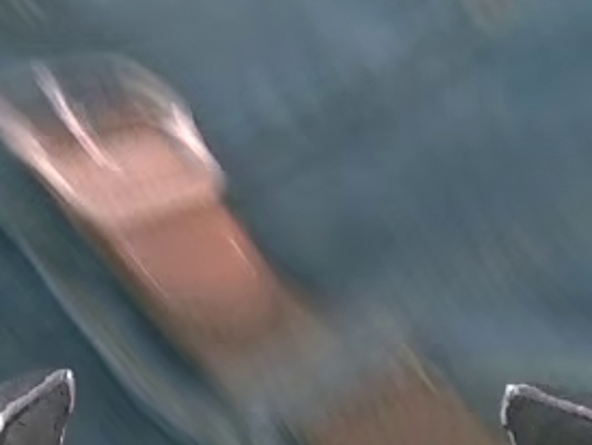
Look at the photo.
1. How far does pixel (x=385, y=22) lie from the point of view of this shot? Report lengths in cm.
25.3 cm
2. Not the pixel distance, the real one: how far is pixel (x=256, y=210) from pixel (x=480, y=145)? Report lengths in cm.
7.1 cm
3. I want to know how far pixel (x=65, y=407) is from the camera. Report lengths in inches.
3.9 in
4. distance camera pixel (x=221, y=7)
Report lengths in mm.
242 mm
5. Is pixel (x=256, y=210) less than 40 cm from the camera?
yep
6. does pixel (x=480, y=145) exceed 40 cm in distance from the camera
nope
